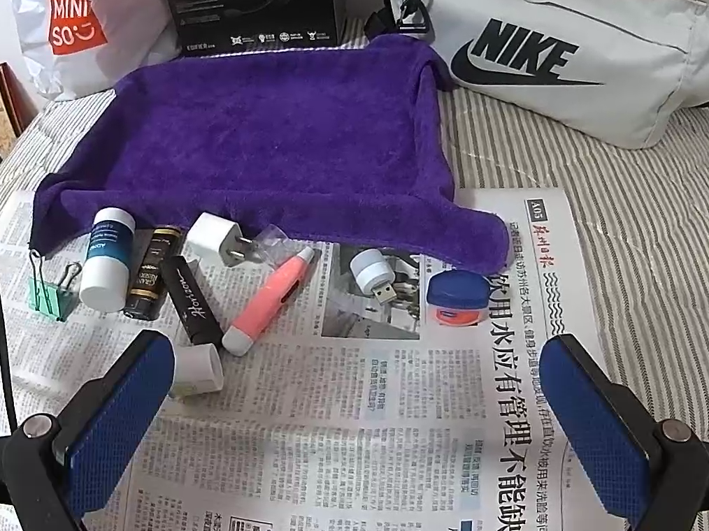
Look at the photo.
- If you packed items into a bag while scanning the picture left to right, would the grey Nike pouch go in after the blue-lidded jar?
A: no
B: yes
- B
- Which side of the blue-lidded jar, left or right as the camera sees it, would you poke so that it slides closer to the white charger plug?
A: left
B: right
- B
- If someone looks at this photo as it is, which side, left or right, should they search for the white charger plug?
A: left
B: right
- A
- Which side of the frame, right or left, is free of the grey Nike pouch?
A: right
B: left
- B
